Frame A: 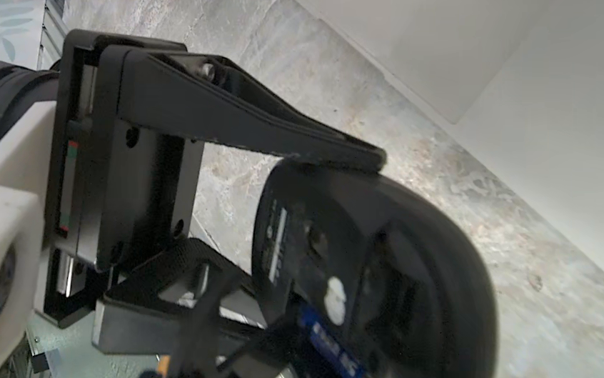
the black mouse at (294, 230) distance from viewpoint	143 mm
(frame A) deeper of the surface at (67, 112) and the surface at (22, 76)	the surface at (22, 76)
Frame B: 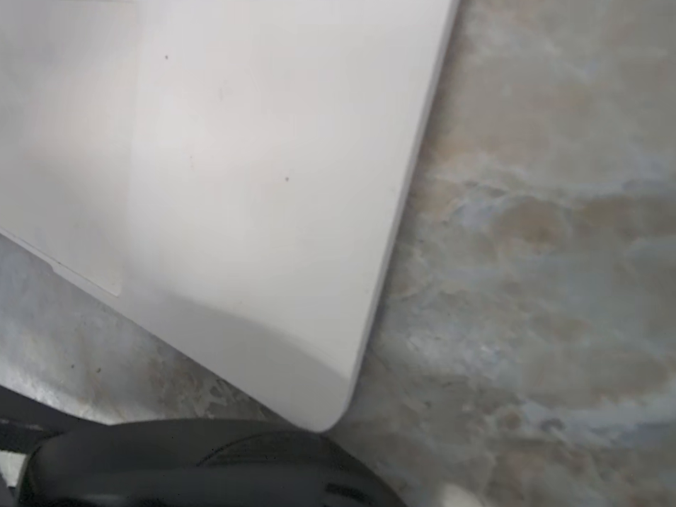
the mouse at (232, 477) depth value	99 mm
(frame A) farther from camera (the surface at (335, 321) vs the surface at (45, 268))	the surface at (45, 268)
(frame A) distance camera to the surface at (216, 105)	142 mm
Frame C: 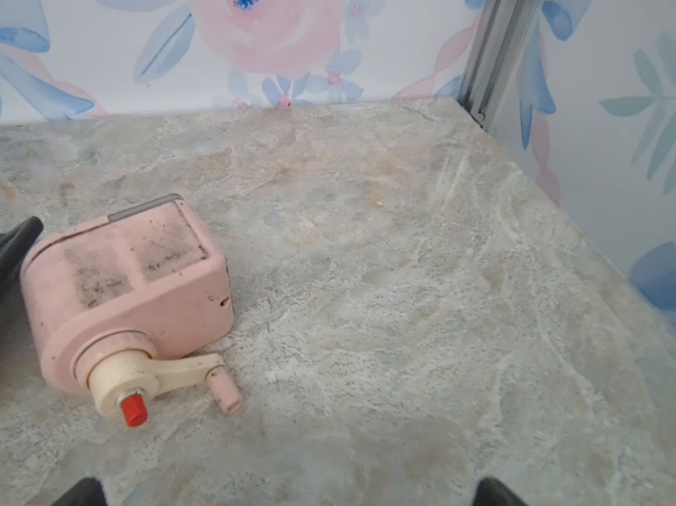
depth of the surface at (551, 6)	393 mm
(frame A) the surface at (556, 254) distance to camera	238 mm
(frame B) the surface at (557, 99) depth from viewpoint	100 mm
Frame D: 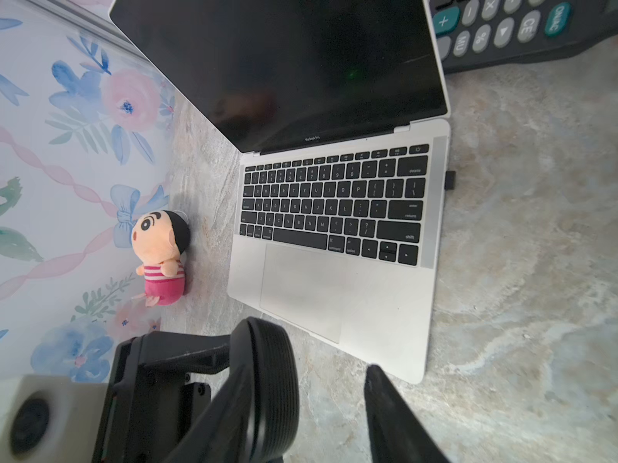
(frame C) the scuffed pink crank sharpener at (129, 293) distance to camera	157 mm
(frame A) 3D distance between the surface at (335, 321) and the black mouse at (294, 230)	28 mm
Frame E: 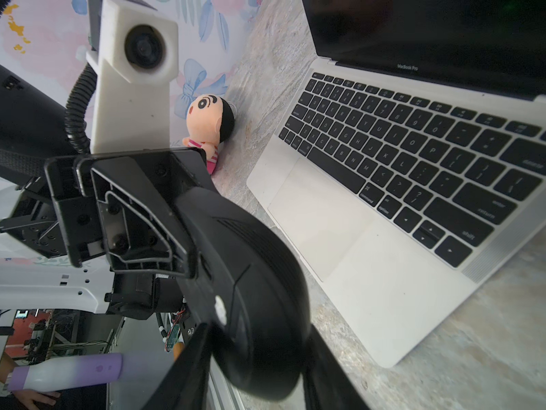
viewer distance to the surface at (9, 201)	211 mm
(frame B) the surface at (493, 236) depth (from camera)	108 mm
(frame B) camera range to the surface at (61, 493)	92 mm
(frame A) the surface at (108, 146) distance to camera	146 mm
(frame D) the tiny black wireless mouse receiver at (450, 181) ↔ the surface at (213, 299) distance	417 mm
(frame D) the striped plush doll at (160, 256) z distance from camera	496 mm
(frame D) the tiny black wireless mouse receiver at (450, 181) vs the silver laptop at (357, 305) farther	the silver laptop
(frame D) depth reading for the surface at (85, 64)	574 mm
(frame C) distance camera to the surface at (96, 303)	152 mm
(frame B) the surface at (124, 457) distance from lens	99 mm
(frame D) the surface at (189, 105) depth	609 mm
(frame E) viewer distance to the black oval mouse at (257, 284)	74 mm
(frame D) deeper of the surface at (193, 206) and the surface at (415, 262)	the surface at (193, 206)
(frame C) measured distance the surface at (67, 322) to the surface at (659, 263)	369 mm
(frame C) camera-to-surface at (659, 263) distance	301 mm
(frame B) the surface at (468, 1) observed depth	104 mm
